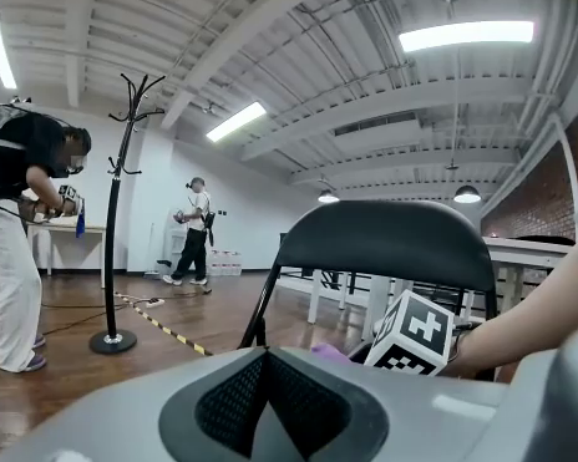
how far away is the point at [202, 143] from the point at [176, 335]
I need it in meters. Roughly is fine. -> 3.7
how far away is the point at [150, 123] from the point at [405, 309]
I need it in meters. Roughly is fine. -> 4.0
how far away is the point at [265, 260] from the point at [123, 252]
I need it in meters. Roughly is fine. -> 3.2
does the point at [150, 123] exceed 1 m in distance from the camera
(Y/N) -> Y
